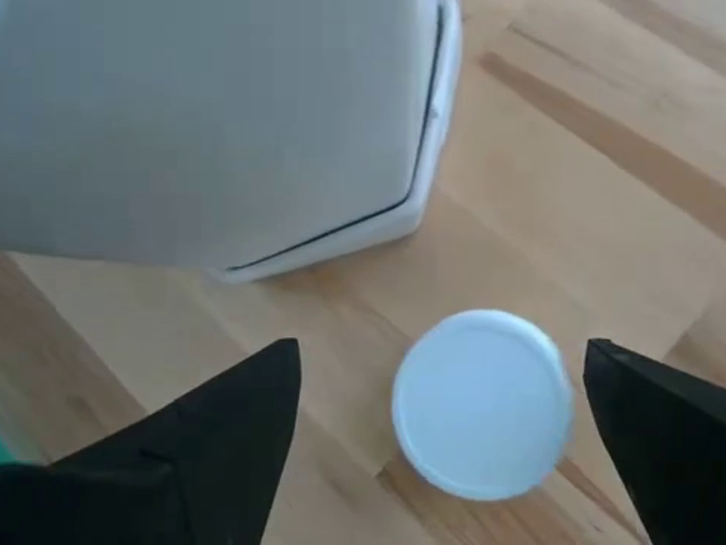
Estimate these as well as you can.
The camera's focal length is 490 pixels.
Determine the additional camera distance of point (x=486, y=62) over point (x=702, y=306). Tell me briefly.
About 2.9cm further away.
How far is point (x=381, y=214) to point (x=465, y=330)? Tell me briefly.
Approximately 6.6cm.
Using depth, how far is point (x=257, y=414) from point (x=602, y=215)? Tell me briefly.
About 13.0cm, straight-line.
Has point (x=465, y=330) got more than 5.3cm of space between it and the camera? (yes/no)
Yes.
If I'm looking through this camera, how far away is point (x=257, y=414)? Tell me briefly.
The camera is 8.3cm from point (x=257, y=414).
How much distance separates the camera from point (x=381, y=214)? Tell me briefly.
I'd estimate 15.4cm.
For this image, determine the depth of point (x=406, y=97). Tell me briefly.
10.5cm from the camera.
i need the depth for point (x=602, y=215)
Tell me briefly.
The camera is 15.8cm from point (x=602, y=215).
